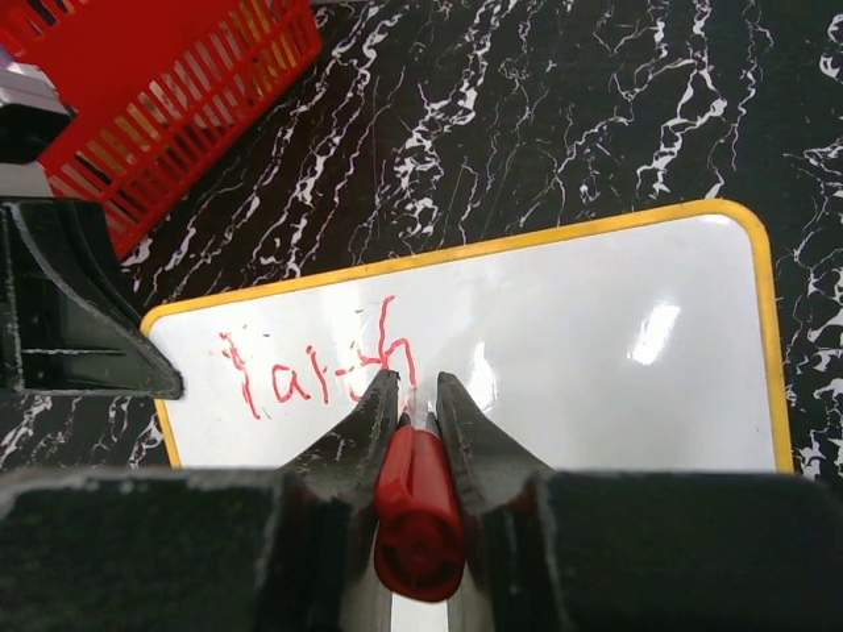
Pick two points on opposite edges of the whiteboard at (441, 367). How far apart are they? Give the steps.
Physical size: about 27.9 cm
Edges: (185, 394), (777, 332)
Size in the image = sqrt((777 - 185)^2 + (394 - 332)^2) = 595 px
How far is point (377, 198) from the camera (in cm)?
47.5
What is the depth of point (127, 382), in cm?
27.4
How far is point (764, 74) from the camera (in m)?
0.424
